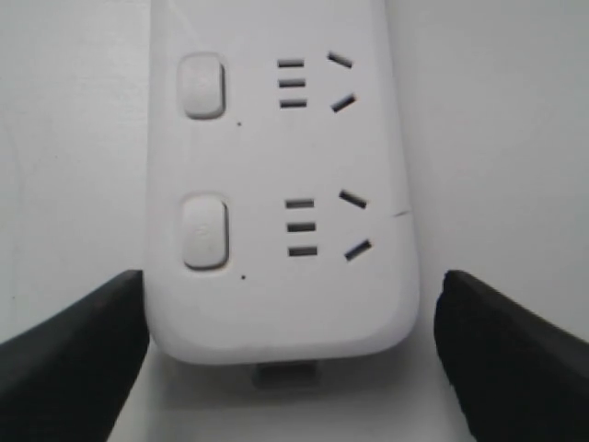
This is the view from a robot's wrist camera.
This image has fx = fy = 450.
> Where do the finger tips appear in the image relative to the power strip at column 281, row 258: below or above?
In the image, the finger tips are below the power strip at column 281, row 258.
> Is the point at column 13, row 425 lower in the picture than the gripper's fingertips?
Yes.
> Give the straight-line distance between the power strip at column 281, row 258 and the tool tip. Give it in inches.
It measures 0.8 in.
